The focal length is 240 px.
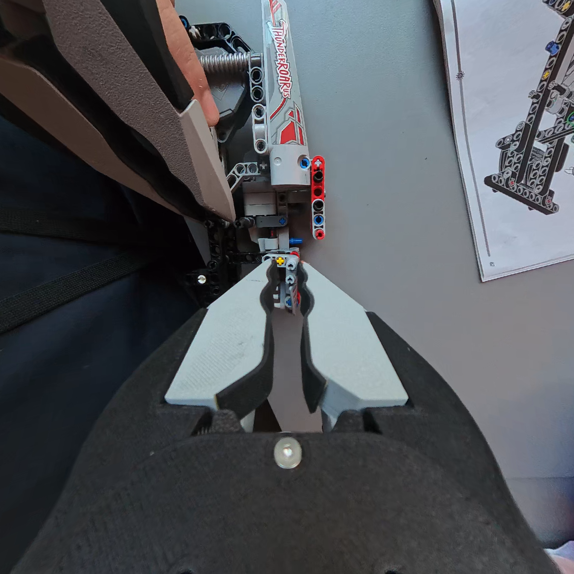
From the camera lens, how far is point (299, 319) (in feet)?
0.718

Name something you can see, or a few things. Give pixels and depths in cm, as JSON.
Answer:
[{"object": "metal spring", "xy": [225, 62], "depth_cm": 12.5}, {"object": "lego model", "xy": [284, 130], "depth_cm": 12.9}, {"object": "red beam", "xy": [318, 198], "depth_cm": 14.0}]

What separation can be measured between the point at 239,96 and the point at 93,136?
0.250 ft

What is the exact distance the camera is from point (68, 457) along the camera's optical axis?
0.516ft

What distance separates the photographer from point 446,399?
6.4 cm

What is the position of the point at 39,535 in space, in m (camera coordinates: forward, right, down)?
(0.043, -0.044, 0.044)

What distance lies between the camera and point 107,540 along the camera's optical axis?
0.039 m

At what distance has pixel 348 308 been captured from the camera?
97 mm

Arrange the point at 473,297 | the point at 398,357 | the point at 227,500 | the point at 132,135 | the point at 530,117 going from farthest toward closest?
the point at 473,297 > the point at 530,117 > the point at 132,135 > the point at 398,357 > the point at 227,500

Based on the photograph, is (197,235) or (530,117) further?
(197,235)

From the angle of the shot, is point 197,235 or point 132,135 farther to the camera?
point 197,235

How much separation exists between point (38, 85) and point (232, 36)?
9.5cm

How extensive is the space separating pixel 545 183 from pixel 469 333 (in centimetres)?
11.1

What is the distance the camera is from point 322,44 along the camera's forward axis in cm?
15.3

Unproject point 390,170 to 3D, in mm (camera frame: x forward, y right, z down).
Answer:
(167, 72, -81)

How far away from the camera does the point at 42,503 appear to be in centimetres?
14.6

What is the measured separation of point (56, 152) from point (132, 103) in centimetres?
12.4

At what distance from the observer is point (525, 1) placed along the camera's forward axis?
123mm
